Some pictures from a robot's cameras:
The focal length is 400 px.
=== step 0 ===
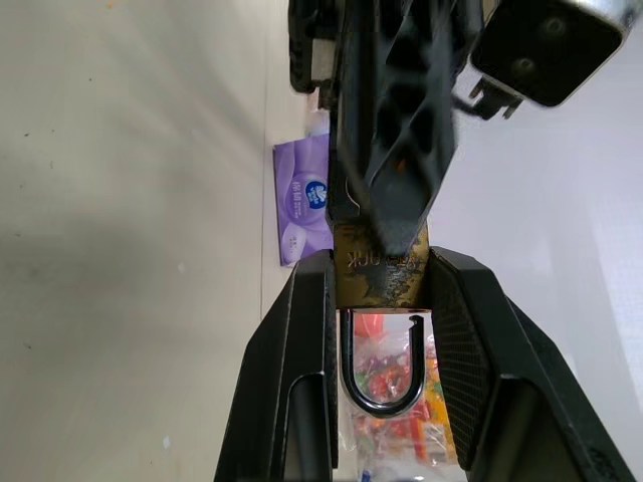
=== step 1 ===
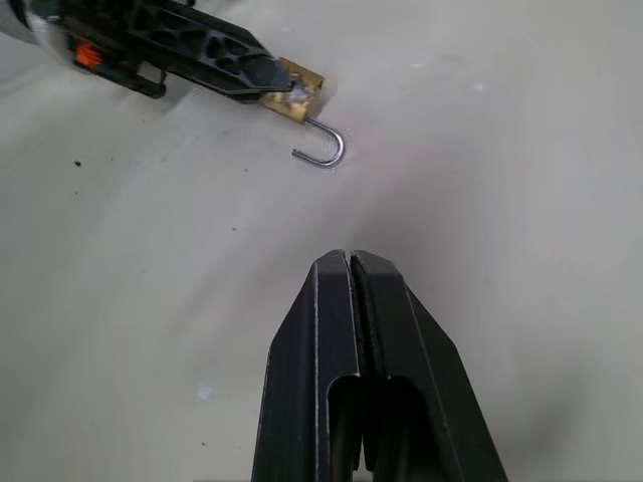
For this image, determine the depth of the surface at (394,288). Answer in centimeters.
7.4
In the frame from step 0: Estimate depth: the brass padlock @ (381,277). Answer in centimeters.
9.3
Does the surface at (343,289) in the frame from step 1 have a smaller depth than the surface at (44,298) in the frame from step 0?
Yep
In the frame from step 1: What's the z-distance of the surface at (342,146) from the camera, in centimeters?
18.5
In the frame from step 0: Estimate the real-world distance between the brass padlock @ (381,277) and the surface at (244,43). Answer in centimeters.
33.9
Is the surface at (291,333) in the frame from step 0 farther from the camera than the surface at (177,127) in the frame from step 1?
Nope
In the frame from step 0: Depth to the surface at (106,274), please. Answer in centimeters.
17.4
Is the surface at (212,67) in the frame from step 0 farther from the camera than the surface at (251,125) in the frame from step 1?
Yep
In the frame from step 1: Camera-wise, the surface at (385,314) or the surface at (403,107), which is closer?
surface at (385,314)
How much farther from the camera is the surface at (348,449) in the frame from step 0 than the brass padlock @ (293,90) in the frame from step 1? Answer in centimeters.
24.4
